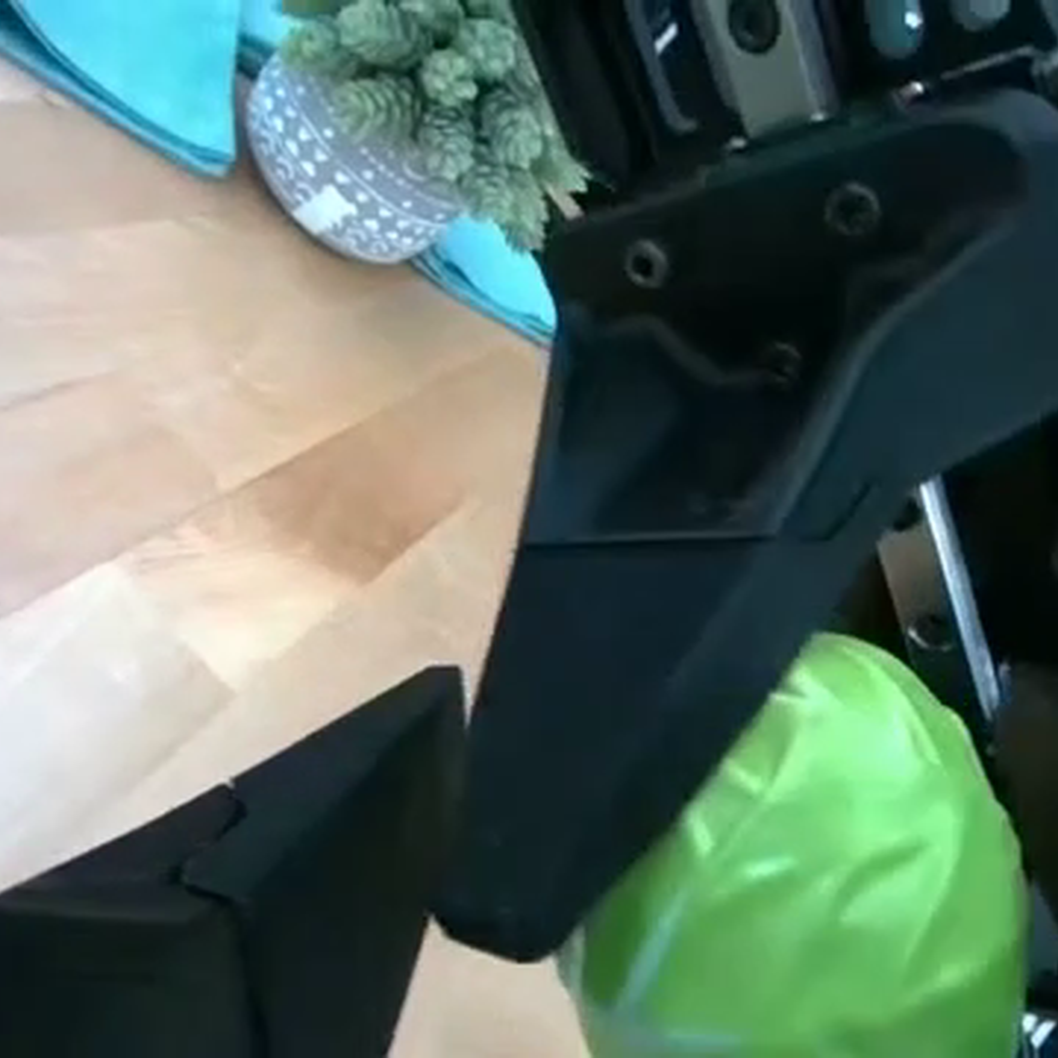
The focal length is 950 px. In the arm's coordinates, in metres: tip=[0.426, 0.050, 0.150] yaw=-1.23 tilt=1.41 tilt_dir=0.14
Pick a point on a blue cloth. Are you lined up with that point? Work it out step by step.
Blue cloth: pixel (136, 57)
Going straight down, the gripper lands: below the image
Gap right in the image ~ -0.138 m
Gap up in the image ~ 0.302 m
Image right, in the arm's axes = (cos(yaw), sin(yaw)) = (cos(-1.23), sin(-1.23)) = (0.334, -0.942)
Image up, in the arm's axes = (-sin(yaw), cos(yaw)) = (0.942, 0.334)
Move = gap right * image right + gap up * image up = -0.138 * (0.334, -0.942) + 0.302 * (0.942, 0.334) = (0.238, 0.231) m
Goal = tip + move = (0.426, 0.050) + (0.238, 0.231) = (0.664, 0.281) m
Length of the move = sqrt(0.238**2 + 0.231**2) = 0.332 m
Lined up (within 0.02 m)? 0.332 >= 0.02, so no
